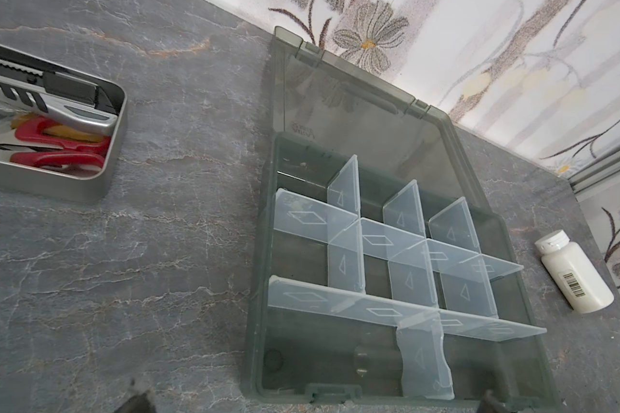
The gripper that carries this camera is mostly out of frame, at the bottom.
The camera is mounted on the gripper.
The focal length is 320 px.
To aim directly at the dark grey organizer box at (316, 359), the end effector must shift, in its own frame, down.
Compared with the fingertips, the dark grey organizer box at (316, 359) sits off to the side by 0.006 m to the right.
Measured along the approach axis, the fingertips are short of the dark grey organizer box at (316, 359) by 0.123 m.
